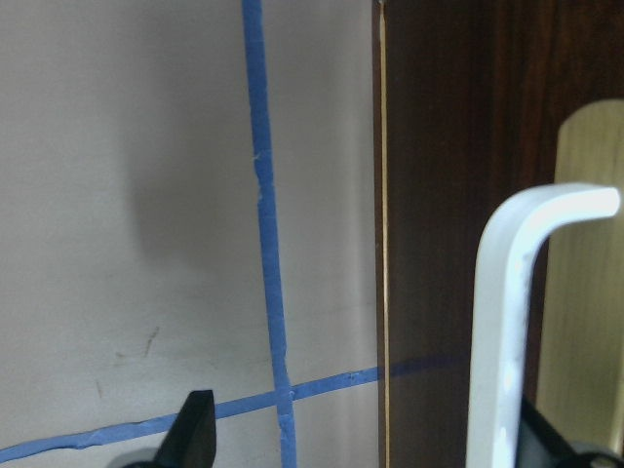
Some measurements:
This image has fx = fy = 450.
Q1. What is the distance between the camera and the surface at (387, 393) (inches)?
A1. About 11.3 in.

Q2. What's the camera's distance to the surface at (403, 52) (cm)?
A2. I'd say 21.3 cm.

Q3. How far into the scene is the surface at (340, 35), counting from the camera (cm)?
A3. The surface at (340, 35) sits about 24.0 cm away.

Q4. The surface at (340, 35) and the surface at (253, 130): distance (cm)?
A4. 6.8 cm or so.

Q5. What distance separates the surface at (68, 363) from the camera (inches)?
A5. Close to 9.4 in.

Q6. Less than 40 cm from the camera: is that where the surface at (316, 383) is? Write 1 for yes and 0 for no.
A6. 1

